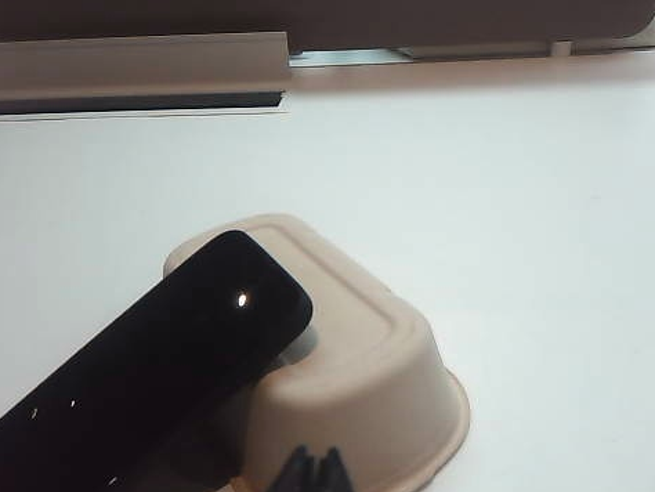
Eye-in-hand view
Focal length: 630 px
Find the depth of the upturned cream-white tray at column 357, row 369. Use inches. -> Depth: 9.8 inches.
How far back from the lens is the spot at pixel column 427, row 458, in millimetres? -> The depth is 264 millimetres.
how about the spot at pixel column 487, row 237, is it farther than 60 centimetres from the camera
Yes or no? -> No
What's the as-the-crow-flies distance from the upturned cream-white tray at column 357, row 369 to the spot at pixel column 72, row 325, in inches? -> It comes to 8.0 inches.
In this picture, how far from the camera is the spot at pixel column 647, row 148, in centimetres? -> 50.9 centimetres, roughly.
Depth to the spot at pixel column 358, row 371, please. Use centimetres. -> Estimated at 24.9 centimetres.
